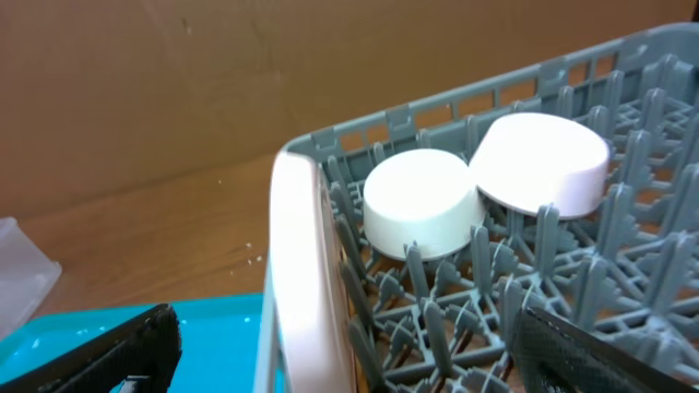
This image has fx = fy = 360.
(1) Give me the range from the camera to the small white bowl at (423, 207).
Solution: 29.6cm
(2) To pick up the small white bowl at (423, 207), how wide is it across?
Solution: 10.3cm
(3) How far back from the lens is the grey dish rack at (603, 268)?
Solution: 21.4cm
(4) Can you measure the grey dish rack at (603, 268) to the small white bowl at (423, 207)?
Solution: 12.8cm
